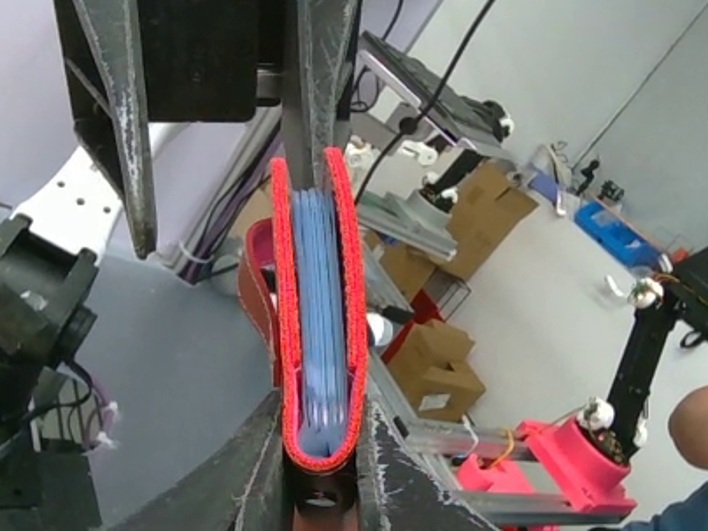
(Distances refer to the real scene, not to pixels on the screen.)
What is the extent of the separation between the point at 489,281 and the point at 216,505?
9.925ft

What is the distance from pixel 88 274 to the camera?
456 millimetres

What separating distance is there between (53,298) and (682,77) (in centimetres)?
309.0

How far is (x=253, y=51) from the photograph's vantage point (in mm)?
221

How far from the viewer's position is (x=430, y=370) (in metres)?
2.701

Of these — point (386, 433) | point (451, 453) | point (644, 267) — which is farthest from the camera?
point (644, 267)

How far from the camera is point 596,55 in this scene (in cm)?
290.2

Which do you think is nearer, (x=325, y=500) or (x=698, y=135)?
(x=325, y=500)

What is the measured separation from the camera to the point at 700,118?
283.6 centimetres

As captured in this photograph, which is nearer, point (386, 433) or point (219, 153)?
point (386, 433)

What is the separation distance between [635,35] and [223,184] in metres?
2.658

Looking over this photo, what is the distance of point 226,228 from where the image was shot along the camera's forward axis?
84.0 cm

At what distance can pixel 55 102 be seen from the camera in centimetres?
69.7

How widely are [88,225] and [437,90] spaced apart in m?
0.359

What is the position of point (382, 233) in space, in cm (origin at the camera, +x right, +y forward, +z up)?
(6.5, 154.2, 7.0)

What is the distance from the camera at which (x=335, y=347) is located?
12.5cm

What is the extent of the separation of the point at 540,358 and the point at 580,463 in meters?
1.908

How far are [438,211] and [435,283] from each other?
1.544 meters

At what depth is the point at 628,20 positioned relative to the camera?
2.863m

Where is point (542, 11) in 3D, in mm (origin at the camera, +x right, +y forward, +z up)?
(731, 2674, 984)

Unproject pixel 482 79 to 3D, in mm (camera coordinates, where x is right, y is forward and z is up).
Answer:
(516, 2758, 741)

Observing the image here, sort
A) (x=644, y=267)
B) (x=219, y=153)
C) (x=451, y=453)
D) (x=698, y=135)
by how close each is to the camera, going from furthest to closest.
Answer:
(x=698, y=135)
(x=644, y=267)
(x=451, y=453)
(x=219, y=153)

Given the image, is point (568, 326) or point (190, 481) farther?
point (568, 326)
